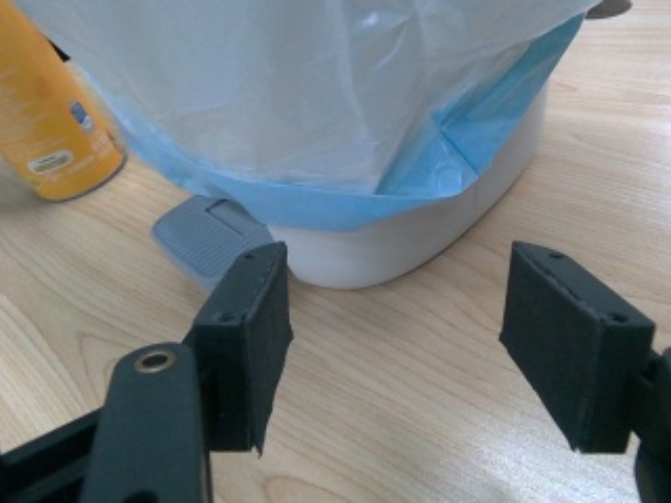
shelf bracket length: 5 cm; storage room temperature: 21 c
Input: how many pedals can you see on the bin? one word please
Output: one
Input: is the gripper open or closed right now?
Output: the gripper is open.
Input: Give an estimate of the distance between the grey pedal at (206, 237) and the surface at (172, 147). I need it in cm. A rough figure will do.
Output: 5
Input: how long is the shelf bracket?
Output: 5 cm long
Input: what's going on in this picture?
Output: a black gripper is over a light wood surface, facing a white bin with a grey pedal and a white and blue plastic liner, with an orange-yellow can off to the left.
